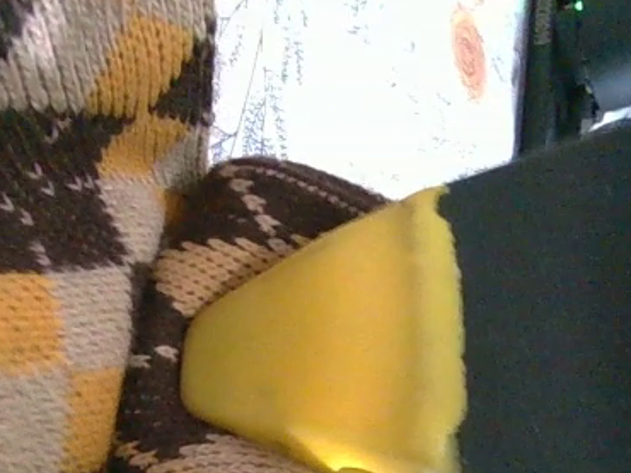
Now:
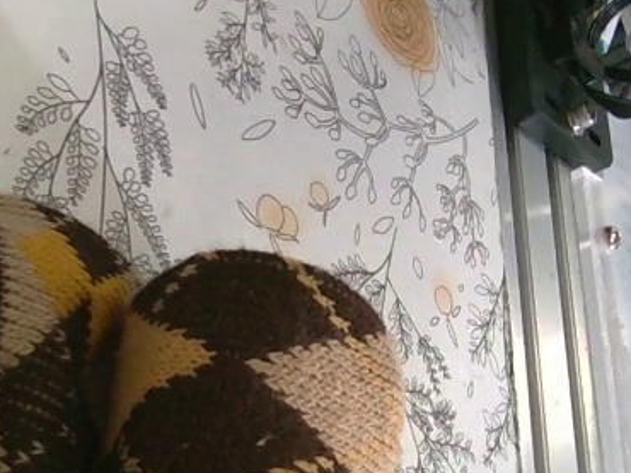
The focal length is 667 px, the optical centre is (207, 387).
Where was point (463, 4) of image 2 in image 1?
[506, 74]
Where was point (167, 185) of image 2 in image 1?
[297, 92]
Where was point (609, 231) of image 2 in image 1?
hidden
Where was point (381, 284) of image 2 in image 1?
hidden
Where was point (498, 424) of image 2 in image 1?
hidden
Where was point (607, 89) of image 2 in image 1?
hidden
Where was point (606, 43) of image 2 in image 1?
hidden
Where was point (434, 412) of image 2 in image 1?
hidden
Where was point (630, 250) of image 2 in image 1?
hidden
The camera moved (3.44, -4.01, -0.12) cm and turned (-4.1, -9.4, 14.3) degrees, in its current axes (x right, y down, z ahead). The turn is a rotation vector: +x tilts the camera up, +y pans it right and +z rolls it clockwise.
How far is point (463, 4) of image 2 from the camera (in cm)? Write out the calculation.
Match in image 1: (506, 74)
Lens distortion: small
Without the rotation = (506, 74) rotated by (4.1, 9.4, -14.3) degrees = (556, -105)
Disparity in y = -105 - 4 = -109 px
Pixels from centre = -105 - 387 = -492 px
Depth = (focal length * move down - pixels from centre * move ahead) / disparity = (667 * (-4.01) - (-492) * (-0.12)) / (-109) = (-2674.67 - 59.04) / (-109) = -2733.71 / (-109) = 25.1 cm
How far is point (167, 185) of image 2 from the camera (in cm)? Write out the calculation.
Match in image 1: (297, 92)
Lens distortion: small
Without the rotation = (297, 92) rotated by (4.1, 9.4, -14.3) degrees = (328, -4)
Disparity in y = -4 - 185 = -189 px
Pixels from centre = -4 - 387 = -391 px
Depth = (focal length * move down - pixels from centre * move ahead) / disparity = (667 * (-4.01) - (-391) * (-0.12)) / (-189) = (-2674.67 - 46.92) / (-189) = -2721.59 / (-189) = 14.4 cm
